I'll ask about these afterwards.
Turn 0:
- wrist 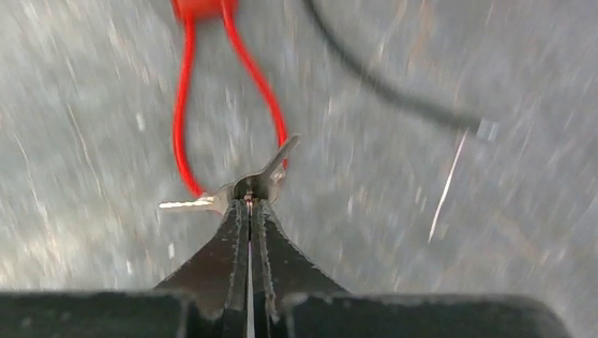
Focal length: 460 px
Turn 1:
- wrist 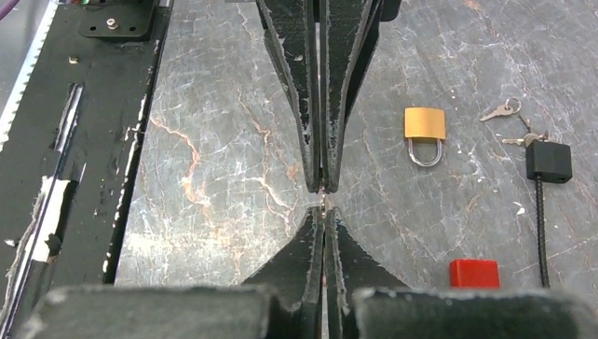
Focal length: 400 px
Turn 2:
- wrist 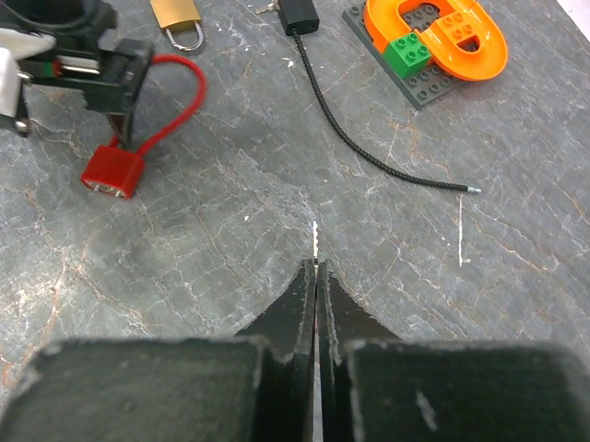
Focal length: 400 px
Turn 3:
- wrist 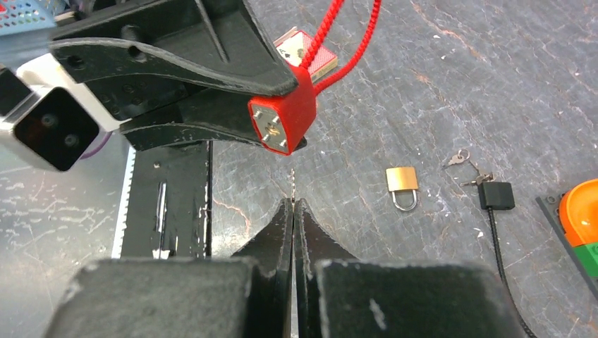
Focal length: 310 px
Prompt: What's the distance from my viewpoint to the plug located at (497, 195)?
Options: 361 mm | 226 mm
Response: 361 mm

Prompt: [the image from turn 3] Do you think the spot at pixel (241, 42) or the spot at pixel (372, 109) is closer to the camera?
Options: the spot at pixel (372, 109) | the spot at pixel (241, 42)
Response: the spot at pixel (241, 42)

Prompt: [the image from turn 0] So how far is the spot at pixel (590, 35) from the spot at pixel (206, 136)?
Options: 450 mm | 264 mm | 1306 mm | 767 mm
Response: 264 mm

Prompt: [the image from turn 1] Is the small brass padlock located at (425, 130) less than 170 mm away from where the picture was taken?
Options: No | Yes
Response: No

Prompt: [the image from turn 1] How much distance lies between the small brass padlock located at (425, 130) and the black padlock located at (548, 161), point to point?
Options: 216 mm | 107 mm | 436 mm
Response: 107 mm

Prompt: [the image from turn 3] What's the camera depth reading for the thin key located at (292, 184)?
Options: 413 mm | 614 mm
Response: 413 mm

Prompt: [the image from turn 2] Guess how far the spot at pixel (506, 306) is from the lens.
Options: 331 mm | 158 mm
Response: 331 mm

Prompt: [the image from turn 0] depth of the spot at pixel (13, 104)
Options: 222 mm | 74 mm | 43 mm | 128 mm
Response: 222 mm

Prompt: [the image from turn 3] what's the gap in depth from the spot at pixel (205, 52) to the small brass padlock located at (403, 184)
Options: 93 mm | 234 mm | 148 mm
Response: 234 mm

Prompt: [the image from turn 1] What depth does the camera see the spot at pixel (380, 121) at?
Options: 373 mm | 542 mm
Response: 373 mm

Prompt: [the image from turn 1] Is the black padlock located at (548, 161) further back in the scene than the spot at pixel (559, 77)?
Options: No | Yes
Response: No

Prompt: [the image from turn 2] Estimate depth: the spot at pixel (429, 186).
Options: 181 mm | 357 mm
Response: 357 mm

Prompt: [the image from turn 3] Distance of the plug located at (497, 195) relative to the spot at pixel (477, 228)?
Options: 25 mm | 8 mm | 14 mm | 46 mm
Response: 46 mm

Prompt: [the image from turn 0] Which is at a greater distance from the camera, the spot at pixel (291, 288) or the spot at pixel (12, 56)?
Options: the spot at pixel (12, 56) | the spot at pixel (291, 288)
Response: the spot at pixel (12, 56)

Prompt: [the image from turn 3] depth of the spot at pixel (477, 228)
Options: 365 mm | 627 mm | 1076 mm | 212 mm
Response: 365 mm

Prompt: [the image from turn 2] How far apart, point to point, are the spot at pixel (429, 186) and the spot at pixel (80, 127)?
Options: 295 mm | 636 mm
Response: 295 mm

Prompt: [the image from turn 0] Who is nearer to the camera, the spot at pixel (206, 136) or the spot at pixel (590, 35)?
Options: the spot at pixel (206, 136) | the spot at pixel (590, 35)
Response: the spot at pixel (206, 136)

